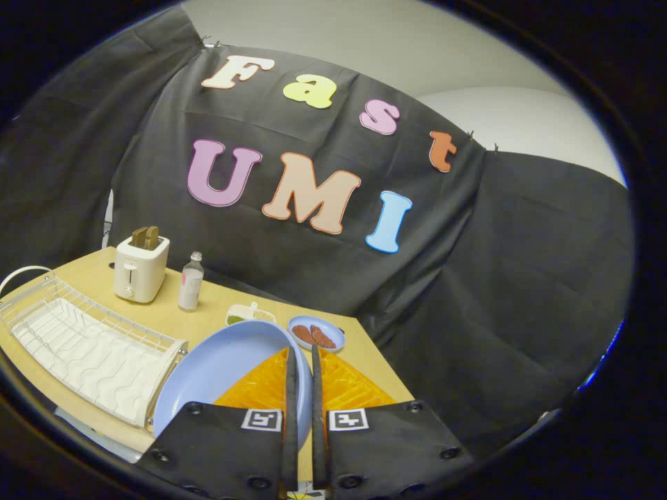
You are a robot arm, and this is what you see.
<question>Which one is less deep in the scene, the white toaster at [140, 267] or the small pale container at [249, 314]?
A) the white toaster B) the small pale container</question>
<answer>A)</answer>
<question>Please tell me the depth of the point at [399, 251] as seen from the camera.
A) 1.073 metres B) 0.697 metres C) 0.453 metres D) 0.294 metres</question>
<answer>A)</answer>
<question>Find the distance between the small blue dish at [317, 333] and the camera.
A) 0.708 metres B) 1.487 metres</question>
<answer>A)</answer>
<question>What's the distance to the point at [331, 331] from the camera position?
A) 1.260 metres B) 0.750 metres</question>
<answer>B)</answer>
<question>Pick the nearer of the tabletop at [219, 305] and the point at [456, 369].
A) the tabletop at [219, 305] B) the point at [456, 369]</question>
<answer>A)</answer>
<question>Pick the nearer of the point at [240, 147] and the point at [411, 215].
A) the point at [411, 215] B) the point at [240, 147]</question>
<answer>B)</answer>
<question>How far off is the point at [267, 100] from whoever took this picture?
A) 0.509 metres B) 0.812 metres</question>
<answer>B)</answer>
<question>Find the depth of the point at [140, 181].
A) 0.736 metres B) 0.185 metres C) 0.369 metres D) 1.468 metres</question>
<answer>A)</answer>
